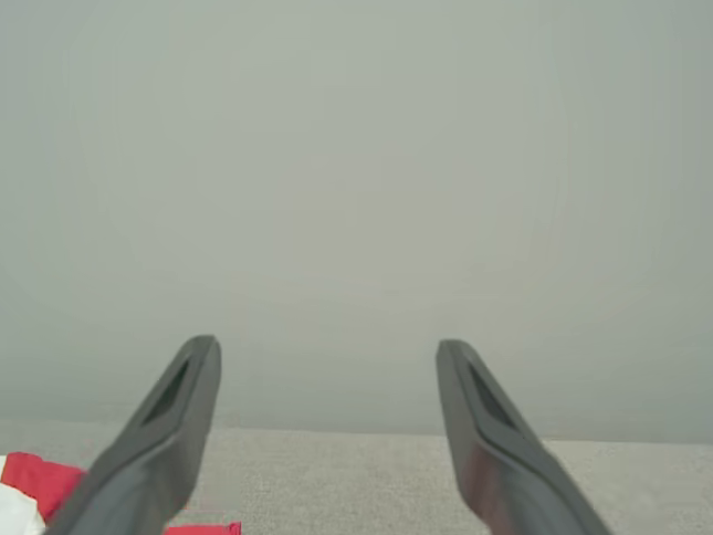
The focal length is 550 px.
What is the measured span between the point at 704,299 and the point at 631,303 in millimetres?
70

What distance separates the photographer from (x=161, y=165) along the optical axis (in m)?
0.62

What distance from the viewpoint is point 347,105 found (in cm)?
57.7

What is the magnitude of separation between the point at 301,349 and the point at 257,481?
11.30 inches

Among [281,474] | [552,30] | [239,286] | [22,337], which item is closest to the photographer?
[281,474]

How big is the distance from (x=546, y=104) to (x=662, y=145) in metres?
0.12

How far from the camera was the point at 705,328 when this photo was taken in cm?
60.0

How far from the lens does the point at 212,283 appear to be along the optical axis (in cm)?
65.8

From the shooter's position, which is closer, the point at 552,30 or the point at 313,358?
the point at 552,30

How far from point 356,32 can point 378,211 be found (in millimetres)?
181

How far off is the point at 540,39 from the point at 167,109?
1.278 ft

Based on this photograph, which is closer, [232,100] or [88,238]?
[232,100]

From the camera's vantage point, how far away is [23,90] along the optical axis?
2.017 ft

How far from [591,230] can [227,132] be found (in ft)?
1.32

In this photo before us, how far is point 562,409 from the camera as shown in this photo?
647mm

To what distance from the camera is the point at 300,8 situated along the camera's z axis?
0.56 meters

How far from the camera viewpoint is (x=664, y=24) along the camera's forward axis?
1.722 ft

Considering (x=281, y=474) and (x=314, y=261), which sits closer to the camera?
(x=281, y=474)

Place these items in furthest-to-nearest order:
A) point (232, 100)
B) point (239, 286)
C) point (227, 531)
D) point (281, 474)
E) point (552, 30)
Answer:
point (239, 286) > point (232, 100) > point (552, 30) > point (281, 474) > point (227, 531)

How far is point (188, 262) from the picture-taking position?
65.4 cm

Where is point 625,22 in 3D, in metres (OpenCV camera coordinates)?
(0.244, -0.223, 0.528)

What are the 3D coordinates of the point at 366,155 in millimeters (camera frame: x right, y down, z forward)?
(10, -118, 590)

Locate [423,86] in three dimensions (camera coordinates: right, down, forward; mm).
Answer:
(67, -180, 564)
